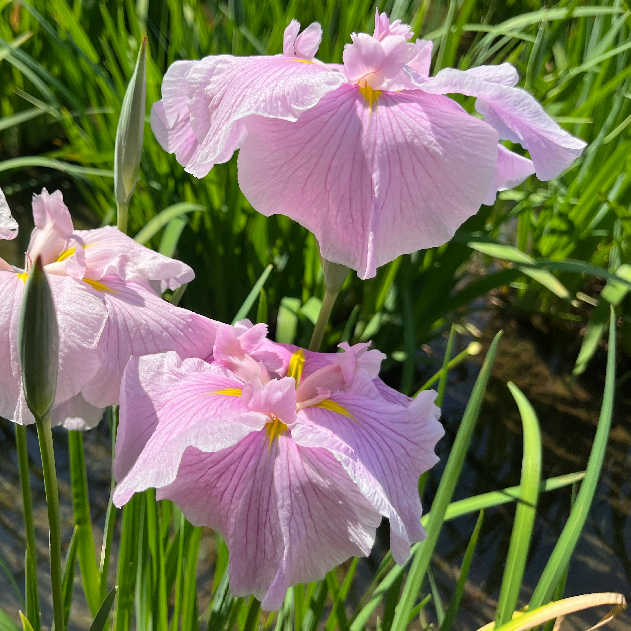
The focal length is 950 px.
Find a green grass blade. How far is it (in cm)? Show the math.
Location: (585, 489)
Opposite edges: (545, 602), (613, 307)
Apparent size = √((613 - 545)² + (602 - 307)²) = 303 px
Real size ≈ 12.9 cm
Distance = focal length · real size / apparent size = 950 · 12.9 / 303 = 40.4 cm
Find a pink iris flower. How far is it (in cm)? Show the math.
Location: (360, 138)
Opposite edges: (151, 114), (572, 162)
Apparent size = √((572 - 151)² + (162 - 114)²) = 424 px
Real size ≈ 14.3 cm
Distance = focal length · real size / apparent size = 950 · 14.3 / 424 = 32.0 cm
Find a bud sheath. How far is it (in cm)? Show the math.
Location: (130, 139)
Opposite edges: (120, 230), (143, 38)
Apparent size = √((143 - 120)² + (230 - 38)²) = 193 px
Real size ≈ 7.6 cm
Distance = focal length · real size / apparent size = 950 · 7.6 / 193 = 37.4 cm
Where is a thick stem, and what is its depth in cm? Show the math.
Location: (328, 299)
Opposite edges: (314, 350), (337, 263)
Apparent size = √((337 - 314)² + (350 - 263)²) = 90 px
Real size ≈ 3.2 cm
Distance = focal length · real size / apparent size = 950 · 3.2 / 90 = 33.8 cm
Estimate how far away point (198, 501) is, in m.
0.31
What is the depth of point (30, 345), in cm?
28.1
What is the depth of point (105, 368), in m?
0.32
